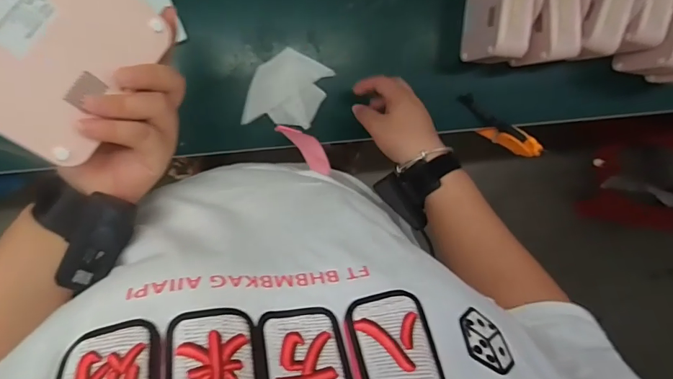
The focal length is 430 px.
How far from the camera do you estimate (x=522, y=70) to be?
70.9cm

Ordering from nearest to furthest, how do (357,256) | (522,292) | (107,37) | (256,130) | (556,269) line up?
(357,256) < (107,37) < (522,292) < (256,130) < (556,269)

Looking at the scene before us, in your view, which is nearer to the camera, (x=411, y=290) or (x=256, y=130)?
(x=411, y=290)

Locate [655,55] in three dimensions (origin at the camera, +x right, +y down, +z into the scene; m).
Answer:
(0.414, -0.176, 0.572)

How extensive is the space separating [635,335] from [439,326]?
1.732 metres

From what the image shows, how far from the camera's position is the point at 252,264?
0.756 feet

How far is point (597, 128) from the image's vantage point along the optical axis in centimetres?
129.3

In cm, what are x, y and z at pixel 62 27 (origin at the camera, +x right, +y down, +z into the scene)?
(-17.5, -10.3, 26.0)

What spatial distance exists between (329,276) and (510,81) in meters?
0.620

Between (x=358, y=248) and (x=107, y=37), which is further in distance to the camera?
(x=107, y=37)

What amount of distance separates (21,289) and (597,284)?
1.716 meters

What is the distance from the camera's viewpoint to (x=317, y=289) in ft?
0.740

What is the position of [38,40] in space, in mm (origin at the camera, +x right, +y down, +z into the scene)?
(-185, -92, 252)

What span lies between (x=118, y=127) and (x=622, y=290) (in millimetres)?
1685

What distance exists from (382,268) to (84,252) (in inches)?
8.19

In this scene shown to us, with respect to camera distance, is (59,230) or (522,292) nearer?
(59,230)

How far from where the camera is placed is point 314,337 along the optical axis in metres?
0.209

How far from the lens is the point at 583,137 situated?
1350 millimetres

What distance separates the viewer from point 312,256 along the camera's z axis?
0.245 metres

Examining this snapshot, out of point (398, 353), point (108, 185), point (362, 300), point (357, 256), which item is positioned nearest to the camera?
point (398, 353)

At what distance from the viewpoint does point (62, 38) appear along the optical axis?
0.261 m

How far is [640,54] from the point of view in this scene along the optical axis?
0.592 meters

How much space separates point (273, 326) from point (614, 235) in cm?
150.1
